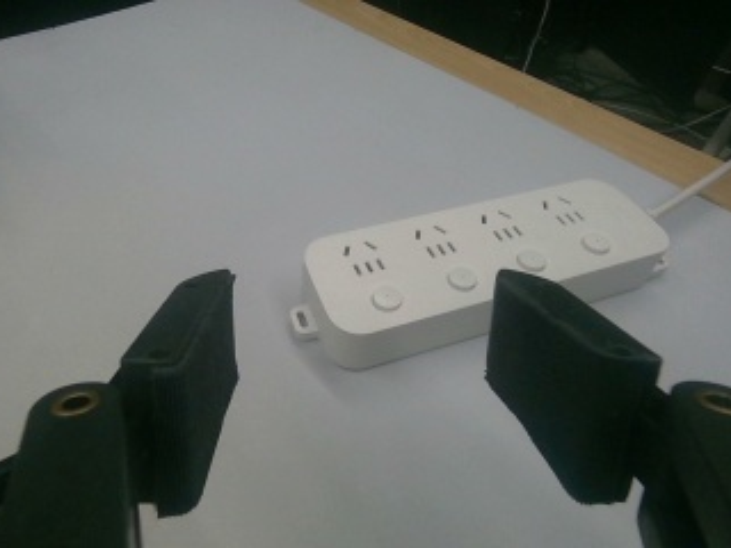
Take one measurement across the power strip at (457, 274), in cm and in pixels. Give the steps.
Actual span ~ 21.5 cm
Opposite edges: (291, 316), (657, 224)
Span in the image = sqrt((657 - 291)**2 + (316 - 224)**2) = 377 px
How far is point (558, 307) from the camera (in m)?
0.085
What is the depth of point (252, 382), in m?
0.246
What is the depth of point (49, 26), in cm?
53.9
